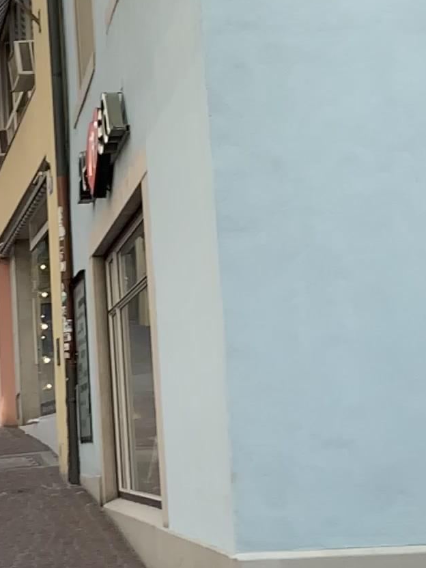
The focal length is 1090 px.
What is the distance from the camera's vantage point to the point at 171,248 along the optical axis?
193 inches

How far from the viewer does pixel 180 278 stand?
4.81 meters

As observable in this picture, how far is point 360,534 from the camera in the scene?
4195 millimetres

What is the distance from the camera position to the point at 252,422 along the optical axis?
13.9 ft

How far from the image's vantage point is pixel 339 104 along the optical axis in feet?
14.5

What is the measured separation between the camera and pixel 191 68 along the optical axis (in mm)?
4504

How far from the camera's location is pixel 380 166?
4.39 metres

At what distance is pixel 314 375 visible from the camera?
14.0ft

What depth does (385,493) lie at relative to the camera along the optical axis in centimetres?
422
